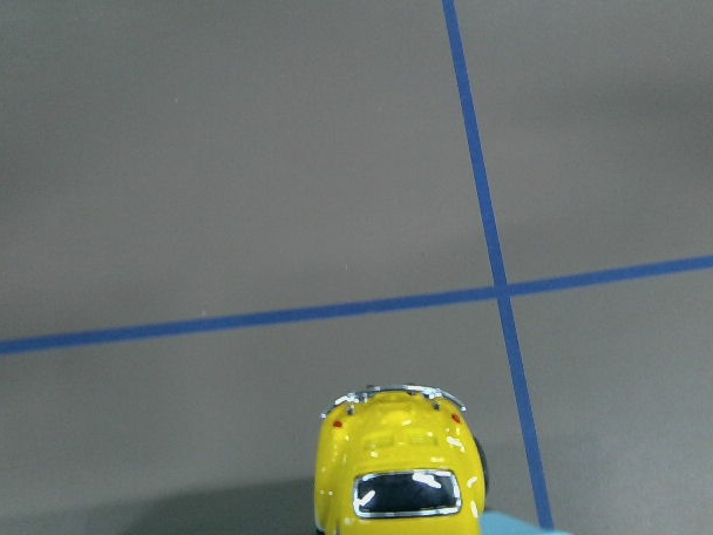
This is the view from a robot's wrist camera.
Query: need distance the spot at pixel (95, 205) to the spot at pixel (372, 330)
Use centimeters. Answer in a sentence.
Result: The vector from the spot at pixel (95, 205) to the spot at pixel (372, 330) has a length of 23.2 cm.
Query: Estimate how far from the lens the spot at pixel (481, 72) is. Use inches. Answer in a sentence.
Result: In this image, the depth of the spot at pixel (481, 72) is roughly 17.9 in.
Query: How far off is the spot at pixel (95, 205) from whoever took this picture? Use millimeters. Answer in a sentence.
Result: The spot at pixel (95, 205) sits 414 mm from the camera.
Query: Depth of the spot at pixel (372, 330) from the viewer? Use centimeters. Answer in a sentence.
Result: Seen from the camera, the spot at pixel (372, 330) lies at a depth of 40.4 cm.
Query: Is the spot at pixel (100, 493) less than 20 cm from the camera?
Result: nope
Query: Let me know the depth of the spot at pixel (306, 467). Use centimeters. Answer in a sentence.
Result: The spot at pixel (306, 467) appears at a camera distance of 38.0 cm.
